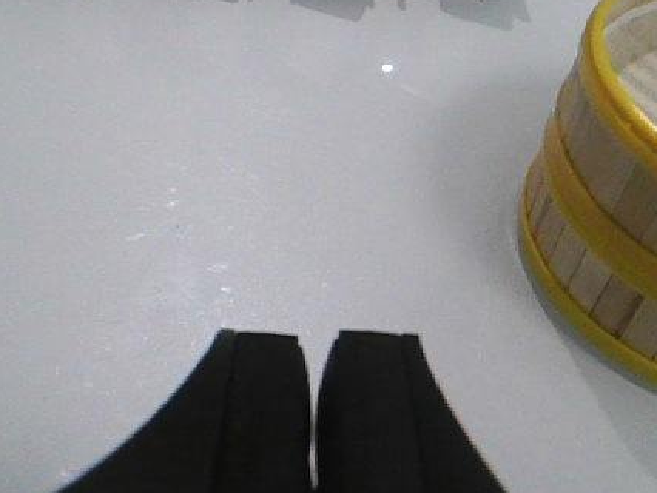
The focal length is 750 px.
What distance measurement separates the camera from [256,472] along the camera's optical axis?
0.08 metres

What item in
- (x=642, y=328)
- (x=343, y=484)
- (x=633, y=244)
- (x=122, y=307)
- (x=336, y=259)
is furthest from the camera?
(x=336, y=259)

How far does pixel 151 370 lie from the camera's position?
376 mm

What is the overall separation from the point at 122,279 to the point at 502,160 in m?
0.25

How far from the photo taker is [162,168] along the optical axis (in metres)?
0.47

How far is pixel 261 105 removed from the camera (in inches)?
20.14

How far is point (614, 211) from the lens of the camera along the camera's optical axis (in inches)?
13.89

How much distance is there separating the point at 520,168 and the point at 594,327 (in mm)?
134

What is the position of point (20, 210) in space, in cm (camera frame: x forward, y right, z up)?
(43.5, -17.7, 2.1)

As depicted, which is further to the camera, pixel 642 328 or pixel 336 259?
pixel 336 259

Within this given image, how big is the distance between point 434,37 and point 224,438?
1.741 feet

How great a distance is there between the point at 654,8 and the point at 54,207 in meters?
0.34

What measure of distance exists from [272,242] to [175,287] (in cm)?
6.2

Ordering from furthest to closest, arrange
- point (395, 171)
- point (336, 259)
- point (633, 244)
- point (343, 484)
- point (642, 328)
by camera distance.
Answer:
point (395, 171)
point (336, 259)
point (642, 328)
point (633, 244)
point (343, 484)

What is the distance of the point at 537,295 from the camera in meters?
0.42

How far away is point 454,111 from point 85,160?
24.8 cm

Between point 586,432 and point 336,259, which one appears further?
point 336,259

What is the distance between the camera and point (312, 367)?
381 mm

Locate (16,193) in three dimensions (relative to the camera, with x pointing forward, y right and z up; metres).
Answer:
(0.443, -0.184, 0.031)

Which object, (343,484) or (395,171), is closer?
(343,484)

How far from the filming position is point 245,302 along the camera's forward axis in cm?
40.5

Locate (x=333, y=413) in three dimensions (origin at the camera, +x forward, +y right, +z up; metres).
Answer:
(0.095, 0.001, -0.021)

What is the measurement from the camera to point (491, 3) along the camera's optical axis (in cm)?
61.3
